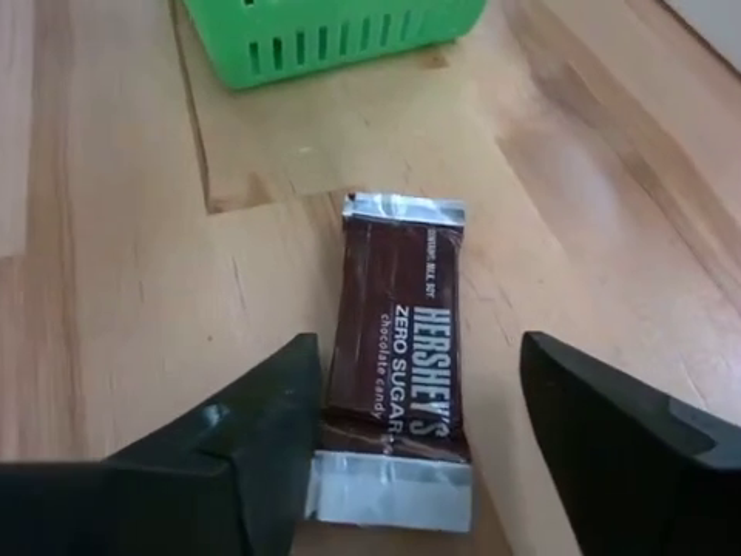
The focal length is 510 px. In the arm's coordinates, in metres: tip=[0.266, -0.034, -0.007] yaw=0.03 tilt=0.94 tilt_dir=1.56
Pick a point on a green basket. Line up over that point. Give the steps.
Green basket: at (274, 39)
Going straight down, the gripper lands at: (434, 361)
Gap right in the image ≈ -0.044 m
Gap up in the image ≈ 0.089 m
Image right, in the arm's axes = (cos(yaw), sin(yaw)) = (cos(0.03), sin(0.03)) = (1.000, 0.030)
Image up, in the arm's axes = (-sin(yaw), cos(yaw)) = (-0.030, 1.000)
Move = gap right × image right + gap up × image up = -0.044 × (1.000, 0.030) + 0.089 × (-0.030, 1.000) = (-0.047, 0.088) m
Target = tip + move = (0.266, -0.034) + (-0.047, 0.088) = (0.219, 0.054) m
Distance to move = √((-0.047)² + 0.088²) = 0.100 m
Lined up already (within 0.02 m)? 0.100 ≥ 0.02, so no
